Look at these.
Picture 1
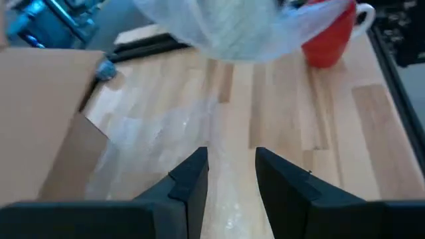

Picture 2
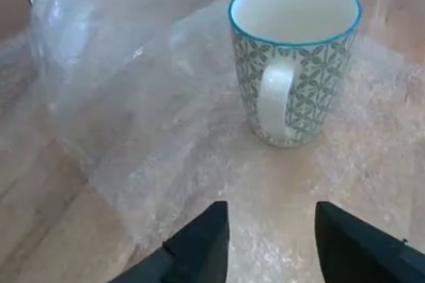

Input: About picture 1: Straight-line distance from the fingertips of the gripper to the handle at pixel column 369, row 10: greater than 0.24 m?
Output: yes
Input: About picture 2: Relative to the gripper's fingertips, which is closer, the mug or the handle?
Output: the handle
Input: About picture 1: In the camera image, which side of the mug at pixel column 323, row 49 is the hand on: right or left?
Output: left
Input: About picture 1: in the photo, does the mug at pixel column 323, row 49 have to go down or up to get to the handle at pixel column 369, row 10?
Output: up
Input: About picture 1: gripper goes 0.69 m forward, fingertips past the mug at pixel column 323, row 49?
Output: yes
